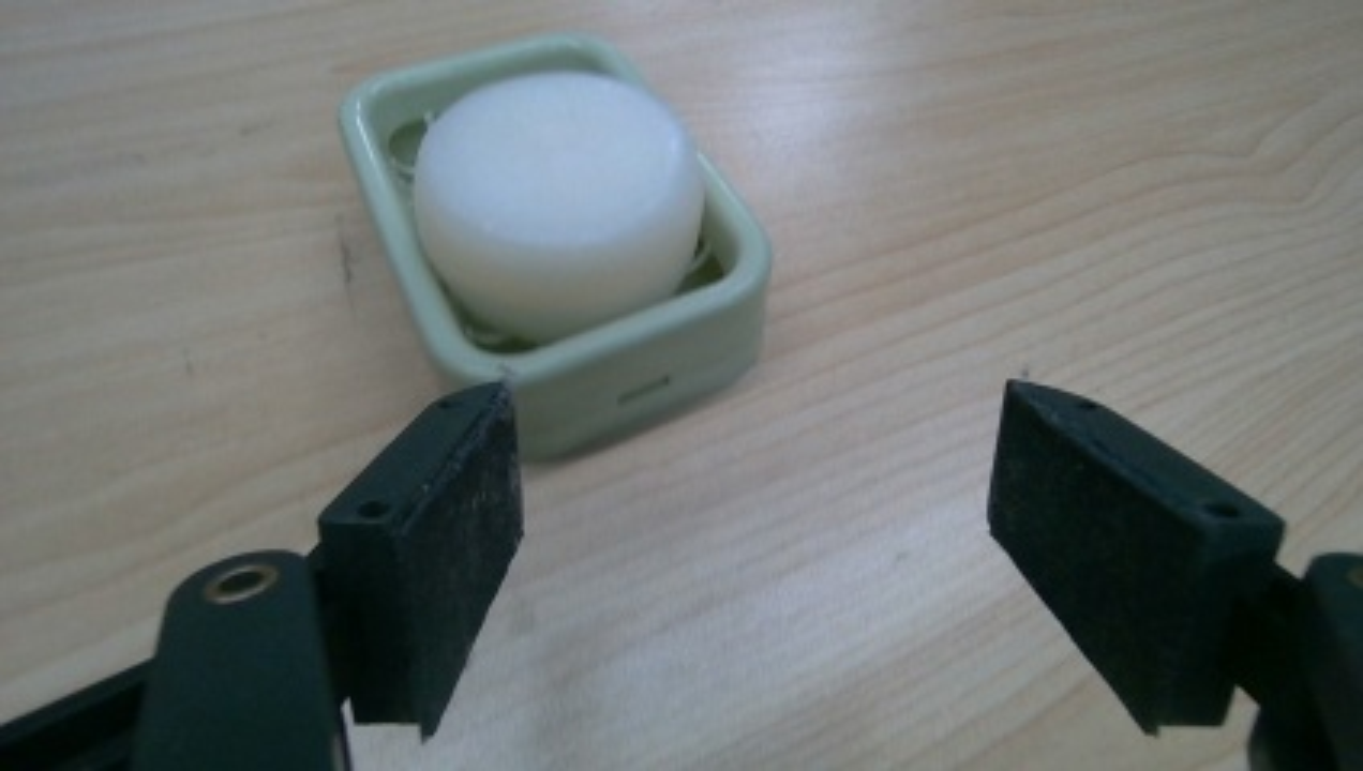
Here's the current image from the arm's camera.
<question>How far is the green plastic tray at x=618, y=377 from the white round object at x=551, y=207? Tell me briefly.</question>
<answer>Approximately 4.0cm.</answer>
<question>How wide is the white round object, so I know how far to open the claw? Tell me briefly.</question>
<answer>Roughly 6.4cm.</answer>
